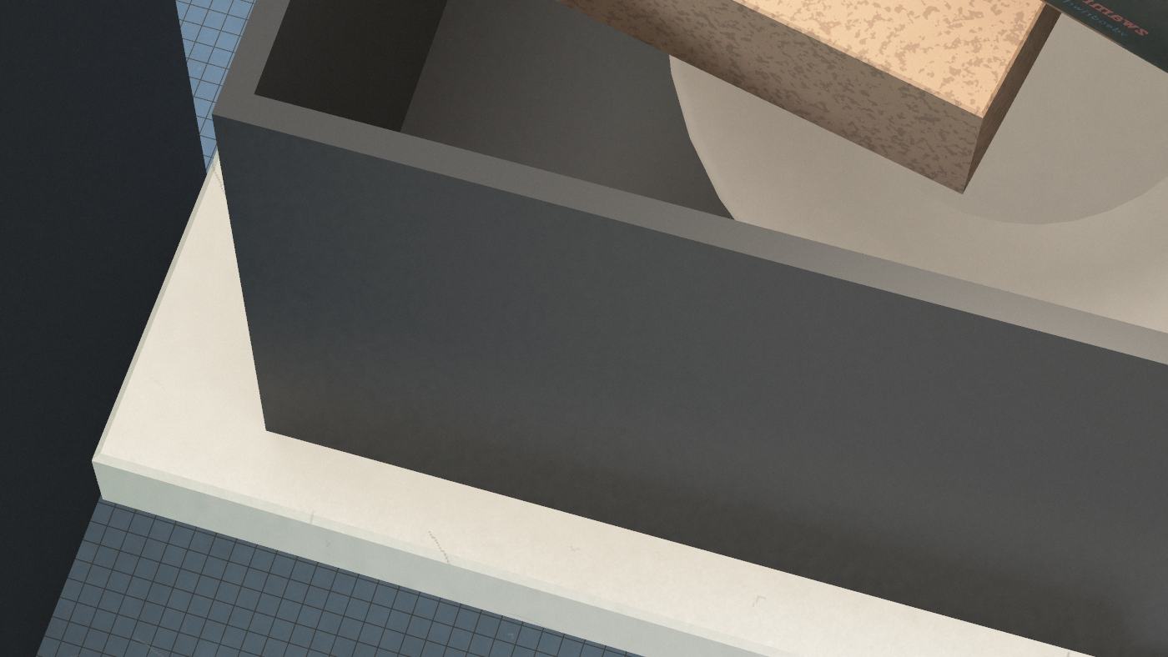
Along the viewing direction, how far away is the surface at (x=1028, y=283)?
roughly 34.2 inches
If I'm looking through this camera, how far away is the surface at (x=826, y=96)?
roughly 31.1 inches
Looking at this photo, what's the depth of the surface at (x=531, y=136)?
roughly 36.7 inches
